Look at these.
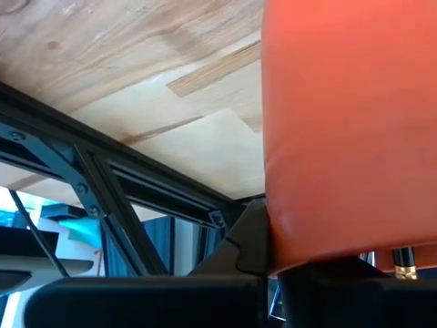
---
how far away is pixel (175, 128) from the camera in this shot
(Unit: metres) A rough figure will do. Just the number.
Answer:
0.25
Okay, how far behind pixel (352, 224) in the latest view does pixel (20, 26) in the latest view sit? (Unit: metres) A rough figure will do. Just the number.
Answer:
0.10
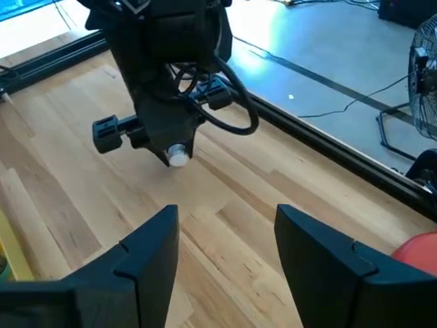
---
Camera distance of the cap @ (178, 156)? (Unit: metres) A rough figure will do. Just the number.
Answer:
0.39
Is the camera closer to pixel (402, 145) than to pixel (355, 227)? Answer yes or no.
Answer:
no
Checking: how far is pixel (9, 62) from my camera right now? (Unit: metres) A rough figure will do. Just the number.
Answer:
0.68
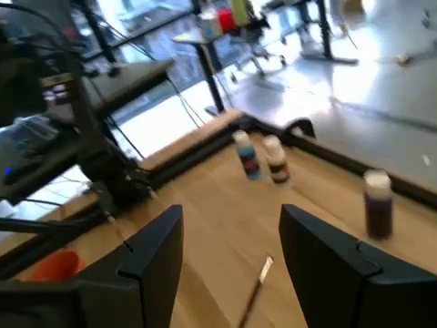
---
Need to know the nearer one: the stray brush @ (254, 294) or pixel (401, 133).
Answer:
stray brush @ (254, 294)
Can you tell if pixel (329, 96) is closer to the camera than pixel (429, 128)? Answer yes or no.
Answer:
no
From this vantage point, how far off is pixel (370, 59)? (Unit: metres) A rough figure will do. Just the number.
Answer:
2.90
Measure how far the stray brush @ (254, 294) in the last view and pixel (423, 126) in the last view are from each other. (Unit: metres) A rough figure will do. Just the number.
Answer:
1.96
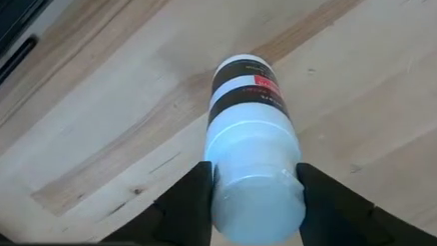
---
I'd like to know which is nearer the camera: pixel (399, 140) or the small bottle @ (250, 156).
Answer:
small bottle @ (250, 156)
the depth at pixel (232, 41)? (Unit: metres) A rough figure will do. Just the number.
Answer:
0.17
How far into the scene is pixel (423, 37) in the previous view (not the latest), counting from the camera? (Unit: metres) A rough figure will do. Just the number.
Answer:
2.92
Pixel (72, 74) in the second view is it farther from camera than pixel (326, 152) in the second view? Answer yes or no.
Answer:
yes
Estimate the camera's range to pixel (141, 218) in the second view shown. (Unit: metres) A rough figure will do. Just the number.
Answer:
0.39
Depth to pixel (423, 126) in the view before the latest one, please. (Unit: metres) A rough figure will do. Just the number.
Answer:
1.87
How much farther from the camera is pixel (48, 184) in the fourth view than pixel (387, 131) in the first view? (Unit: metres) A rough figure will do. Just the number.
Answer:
0.16
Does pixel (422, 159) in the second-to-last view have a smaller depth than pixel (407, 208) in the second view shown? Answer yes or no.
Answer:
no
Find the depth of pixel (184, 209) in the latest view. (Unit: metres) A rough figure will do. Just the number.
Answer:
0.07
